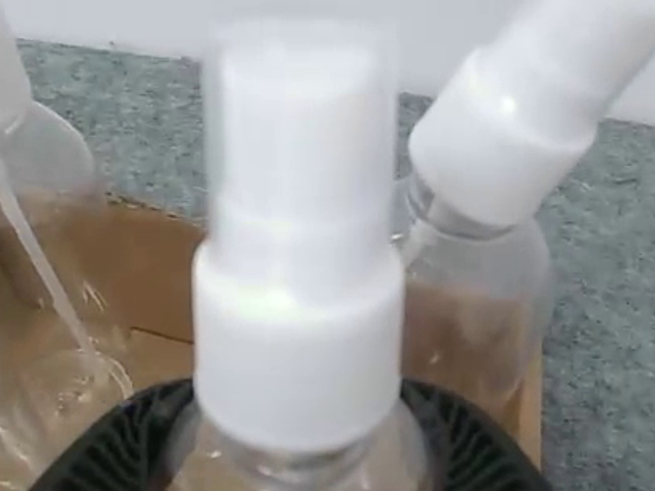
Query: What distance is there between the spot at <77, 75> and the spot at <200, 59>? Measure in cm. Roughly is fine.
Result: 5
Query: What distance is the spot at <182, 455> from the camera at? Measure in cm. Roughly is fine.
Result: 11
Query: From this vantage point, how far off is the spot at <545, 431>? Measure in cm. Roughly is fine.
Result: 21
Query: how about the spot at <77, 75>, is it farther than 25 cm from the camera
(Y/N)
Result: Y
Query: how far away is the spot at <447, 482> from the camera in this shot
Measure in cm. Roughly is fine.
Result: 10
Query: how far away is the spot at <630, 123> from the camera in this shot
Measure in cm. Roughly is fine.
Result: 32
